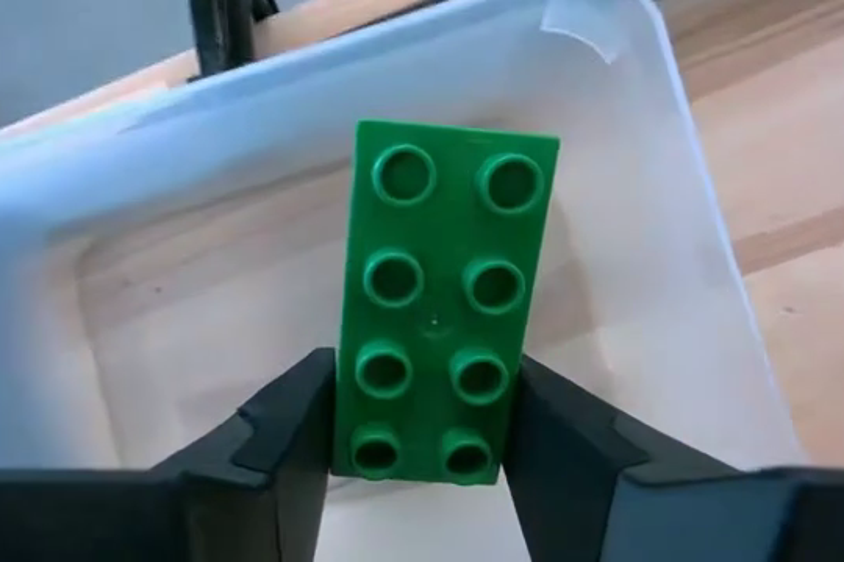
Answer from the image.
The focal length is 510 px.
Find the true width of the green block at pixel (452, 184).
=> It measures about 3.0 cm.
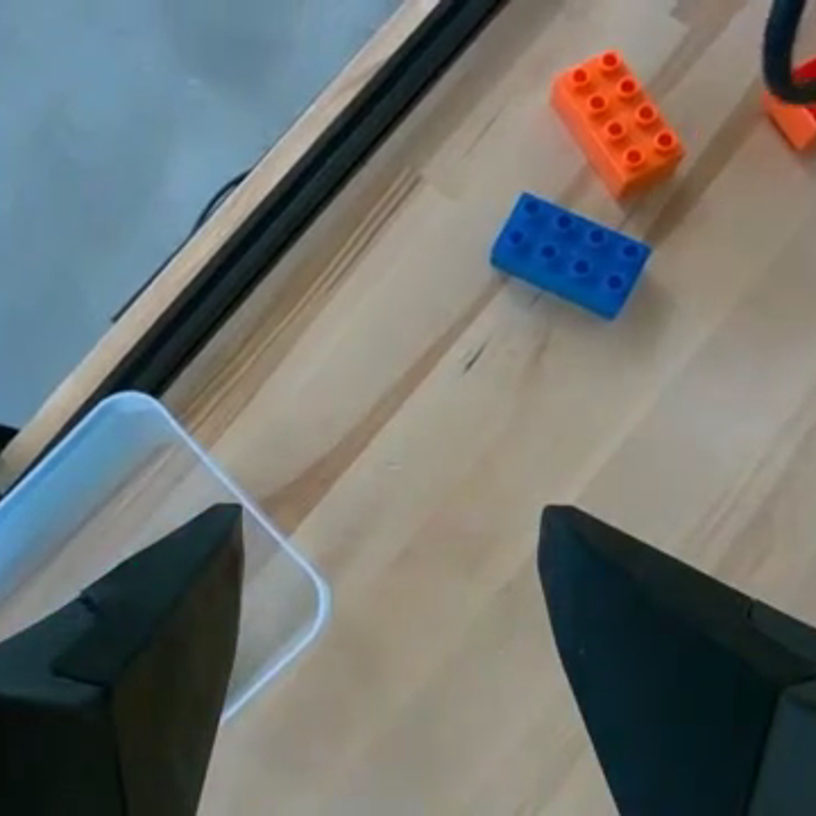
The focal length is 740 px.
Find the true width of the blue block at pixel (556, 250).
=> It measures about 3.6 cm.
